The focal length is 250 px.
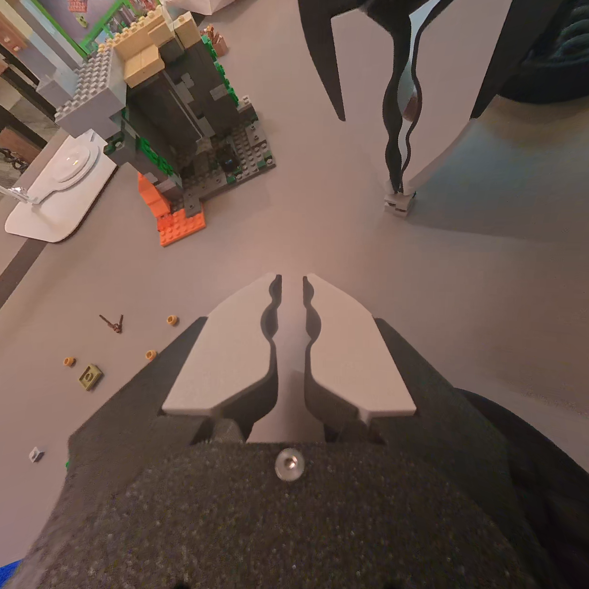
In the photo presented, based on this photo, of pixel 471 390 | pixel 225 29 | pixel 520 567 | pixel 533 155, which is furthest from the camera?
pixel 225 29

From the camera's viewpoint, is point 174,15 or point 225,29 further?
point 174,15

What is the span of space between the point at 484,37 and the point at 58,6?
1.798 ft

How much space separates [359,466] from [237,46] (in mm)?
483

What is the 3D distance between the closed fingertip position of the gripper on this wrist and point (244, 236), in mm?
90

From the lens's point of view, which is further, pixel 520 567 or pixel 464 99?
pixel 464 99

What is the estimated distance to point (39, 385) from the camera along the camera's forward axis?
0.221 m

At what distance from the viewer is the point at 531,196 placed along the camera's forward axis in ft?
0.503

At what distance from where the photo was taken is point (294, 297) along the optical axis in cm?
17.8

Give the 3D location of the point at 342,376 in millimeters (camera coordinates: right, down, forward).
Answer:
(14, 24, 72)

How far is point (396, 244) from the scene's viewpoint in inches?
6.65

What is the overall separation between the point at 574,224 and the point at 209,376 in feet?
0.677

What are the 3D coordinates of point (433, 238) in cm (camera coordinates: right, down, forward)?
(9.1, -3.7, 16.2)

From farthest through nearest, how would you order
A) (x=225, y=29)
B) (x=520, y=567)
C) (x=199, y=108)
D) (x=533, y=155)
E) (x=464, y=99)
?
(x=225, y=29) → (x=199, y=108) → (x=533, y=155) → (x=464, y=99) → (x=520, y=567)

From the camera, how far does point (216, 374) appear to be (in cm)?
7.2

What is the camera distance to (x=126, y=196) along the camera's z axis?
289 millimetres

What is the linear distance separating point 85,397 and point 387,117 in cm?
28.8

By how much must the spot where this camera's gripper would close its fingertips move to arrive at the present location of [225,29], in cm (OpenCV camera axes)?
(-10.1, -38.6, 22.5)

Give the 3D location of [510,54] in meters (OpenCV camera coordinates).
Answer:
(0.077, -0.086, 0.088)

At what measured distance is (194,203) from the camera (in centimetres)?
23.7

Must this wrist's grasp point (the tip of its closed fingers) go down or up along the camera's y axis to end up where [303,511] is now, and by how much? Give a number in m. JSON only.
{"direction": "down", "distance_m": 0.047}

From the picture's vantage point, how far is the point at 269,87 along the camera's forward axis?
0.923 feet

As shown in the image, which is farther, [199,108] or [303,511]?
[199,108]

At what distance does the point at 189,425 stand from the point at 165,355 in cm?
2.7

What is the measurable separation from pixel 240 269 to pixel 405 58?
0.156 meters

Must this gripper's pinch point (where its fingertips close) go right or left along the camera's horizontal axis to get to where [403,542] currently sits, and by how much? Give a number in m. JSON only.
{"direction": "right", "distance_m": 0.019}

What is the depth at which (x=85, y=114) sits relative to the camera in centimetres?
17.5
